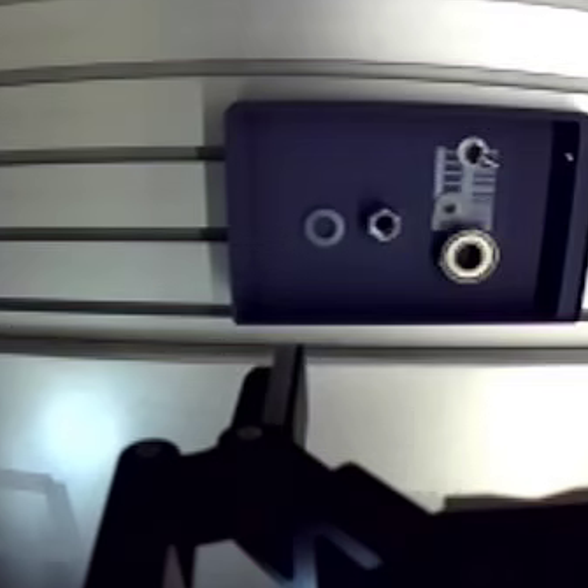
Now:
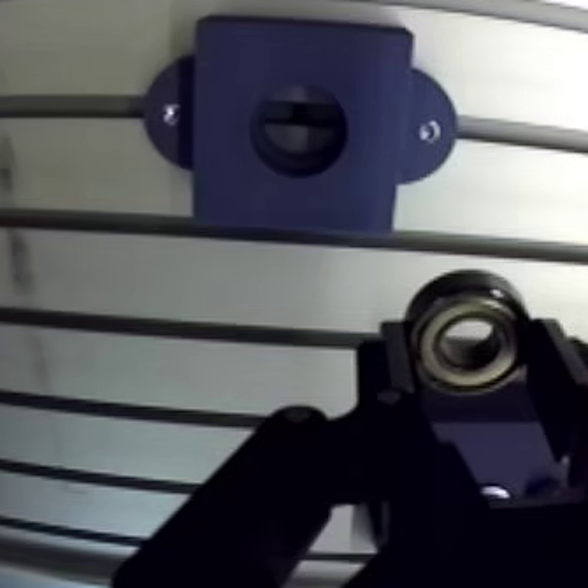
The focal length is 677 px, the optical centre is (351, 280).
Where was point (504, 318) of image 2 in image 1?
out of view
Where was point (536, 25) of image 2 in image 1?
out of view
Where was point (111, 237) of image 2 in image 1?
[17, 5]
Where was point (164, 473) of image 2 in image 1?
[55, 218]
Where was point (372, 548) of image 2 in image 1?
[238, 295]
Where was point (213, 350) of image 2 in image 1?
[88, 88]
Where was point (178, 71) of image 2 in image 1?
out of view
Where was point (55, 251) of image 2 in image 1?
out of view
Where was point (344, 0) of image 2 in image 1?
out of view
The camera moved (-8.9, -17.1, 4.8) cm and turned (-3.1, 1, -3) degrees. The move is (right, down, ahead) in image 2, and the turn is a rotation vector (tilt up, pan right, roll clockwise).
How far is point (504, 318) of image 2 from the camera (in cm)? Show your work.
In image 1: out of view, so can't triangulate
Estimated depth ≈ 17.2 cm
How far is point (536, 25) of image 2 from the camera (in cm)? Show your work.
In image 1: out of view, so can't triangulate
Estimated depth ≈ 24.1 cm
